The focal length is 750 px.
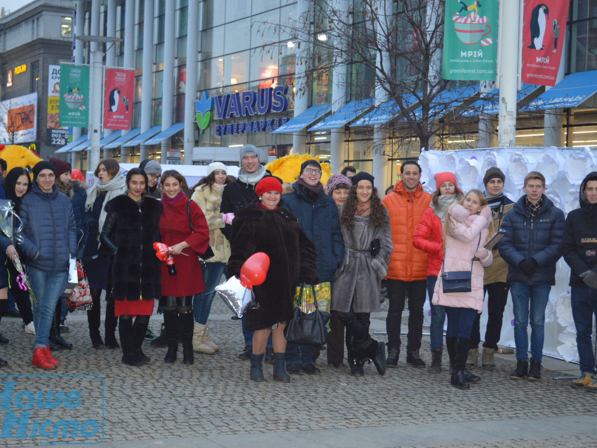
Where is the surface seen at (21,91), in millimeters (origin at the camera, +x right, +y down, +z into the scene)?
(-27291, -13060, 74270)

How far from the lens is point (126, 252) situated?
22.5 ft

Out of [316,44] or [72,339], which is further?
[316,44]

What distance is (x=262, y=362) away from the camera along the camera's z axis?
6.88 m

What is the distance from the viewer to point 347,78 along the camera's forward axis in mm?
25448

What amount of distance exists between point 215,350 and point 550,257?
3409 millimetres

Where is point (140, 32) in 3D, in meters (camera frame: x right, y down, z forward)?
(-9.37, -11.32, 44.53)

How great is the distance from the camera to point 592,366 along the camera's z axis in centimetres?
684

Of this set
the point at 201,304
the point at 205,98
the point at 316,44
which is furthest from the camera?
the point at 205,98

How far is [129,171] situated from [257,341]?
2.03 metres

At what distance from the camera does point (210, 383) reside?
6315 mm

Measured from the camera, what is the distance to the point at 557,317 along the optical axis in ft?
25.2

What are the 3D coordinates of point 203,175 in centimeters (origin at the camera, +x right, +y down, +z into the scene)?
(-242, -123, 1910)

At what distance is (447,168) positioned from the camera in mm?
8550

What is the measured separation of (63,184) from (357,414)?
424 cm

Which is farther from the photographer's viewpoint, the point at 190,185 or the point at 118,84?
the point at 118,84

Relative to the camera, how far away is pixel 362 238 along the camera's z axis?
699 centimetres

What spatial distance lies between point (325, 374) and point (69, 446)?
2.99m

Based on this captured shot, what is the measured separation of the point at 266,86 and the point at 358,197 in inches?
1041

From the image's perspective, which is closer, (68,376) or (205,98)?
(68,376)

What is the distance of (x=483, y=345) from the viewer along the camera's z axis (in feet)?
24.7

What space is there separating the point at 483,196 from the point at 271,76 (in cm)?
2651

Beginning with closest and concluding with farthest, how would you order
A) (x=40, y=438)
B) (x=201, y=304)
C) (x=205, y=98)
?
(x=40, y=438), (x=201, y=304), (x=205, y=98)
